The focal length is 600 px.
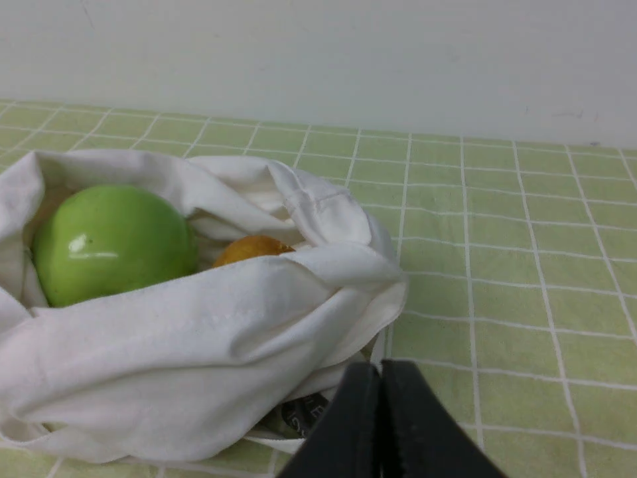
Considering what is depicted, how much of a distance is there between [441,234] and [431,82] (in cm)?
18.7

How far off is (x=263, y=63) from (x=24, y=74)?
25.8 centimetres

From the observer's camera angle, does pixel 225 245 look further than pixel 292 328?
Yes

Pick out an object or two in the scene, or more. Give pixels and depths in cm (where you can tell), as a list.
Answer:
- bag (144, 359): 24.2 cm
- green fruit (115, 242): 30.0 cm
- yellow-brown fruit (249, 247)

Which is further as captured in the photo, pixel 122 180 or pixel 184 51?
pixel 184 51

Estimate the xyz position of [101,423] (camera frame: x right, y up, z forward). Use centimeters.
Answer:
(-8.6, -7.3, 24.4)

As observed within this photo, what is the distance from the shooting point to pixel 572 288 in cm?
42.3

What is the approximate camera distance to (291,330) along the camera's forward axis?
26.1cm

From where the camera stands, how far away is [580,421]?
0.325 metres

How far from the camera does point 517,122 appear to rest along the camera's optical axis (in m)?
0.599

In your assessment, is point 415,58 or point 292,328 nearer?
point 292,328

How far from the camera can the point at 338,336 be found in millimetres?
277

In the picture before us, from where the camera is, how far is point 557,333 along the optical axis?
38.3cm

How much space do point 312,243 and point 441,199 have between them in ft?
0.715

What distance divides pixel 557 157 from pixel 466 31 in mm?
154

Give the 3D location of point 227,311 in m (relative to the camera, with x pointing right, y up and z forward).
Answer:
(-0.038, -0.030, 0.252)

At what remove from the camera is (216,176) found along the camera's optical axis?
0.356 metres

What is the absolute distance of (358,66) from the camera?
0.586 meters
